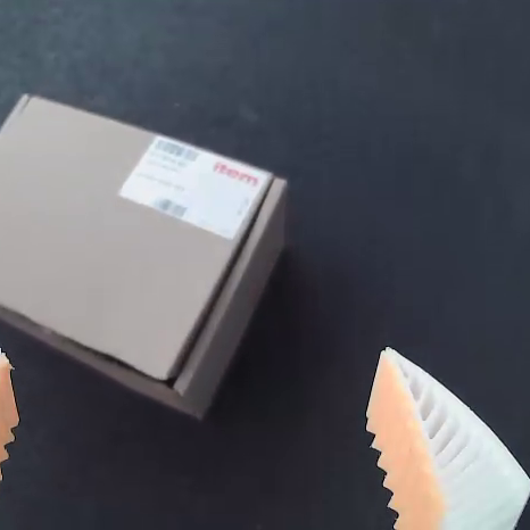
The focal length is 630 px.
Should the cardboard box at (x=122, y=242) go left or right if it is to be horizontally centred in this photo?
right

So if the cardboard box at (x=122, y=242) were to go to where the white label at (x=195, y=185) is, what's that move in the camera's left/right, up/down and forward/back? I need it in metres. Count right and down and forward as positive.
0.037, -0.031, 0.012

